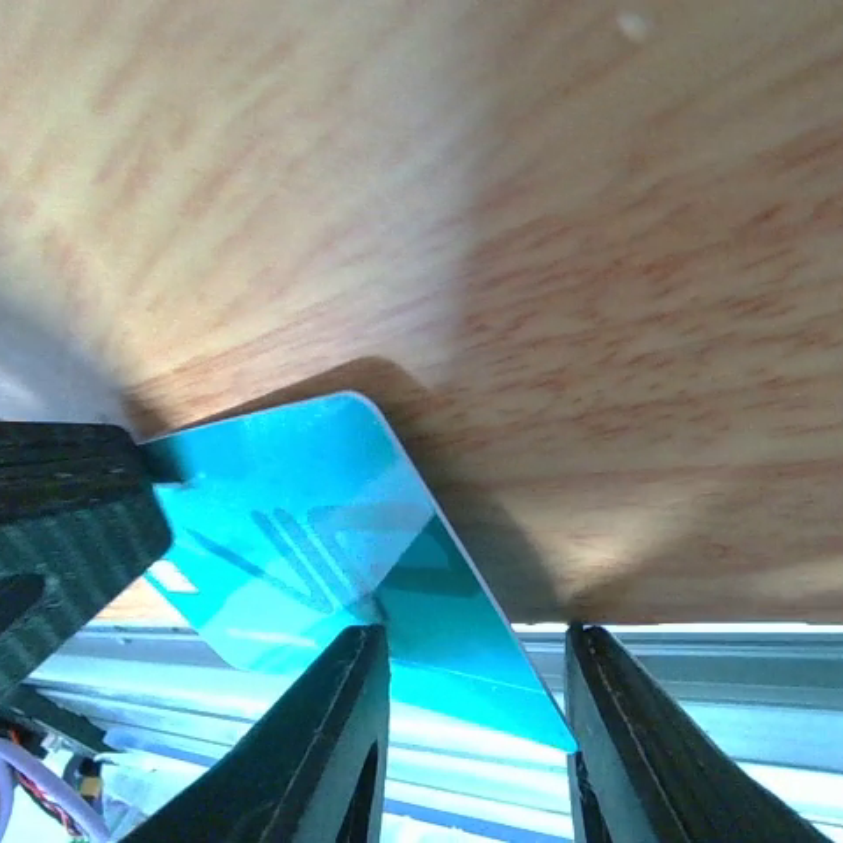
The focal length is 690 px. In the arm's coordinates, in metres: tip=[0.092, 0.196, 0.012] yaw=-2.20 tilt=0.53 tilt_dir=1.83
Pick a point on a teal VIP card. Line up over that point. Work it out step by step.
Teal VIP card: pixel (309, 527)
Where the gripper would land: (475, 661)
Error right in the picture: about -0.024 m
Error up in the picture: about 0.017 m
Picture right, in the arm's axes = (cos(yaw), sin(yaw)) = (cos(-2.20), sin(-2.20)) = (-0.589, -0.808)
Picture up, in the arm's axes = (-sin(yaw), cos(yaw)) = (0.808, -0.589)
Move = error right * picture right + error up * picture up = -0.024 * (-0.589, -0.808) + 0.017 * (0.808, -0.589) = (0.028, 0.009) m
Target = tip + move = (0.092, 0.196) + (0.028, 0.009) = (0.120, 0.205) m
Length of the move = sqrt(0.028^2 + 0.009^2) = 0.029 m
Already lined up (within 0.02 m)? 0.029 >= 0.02, so no
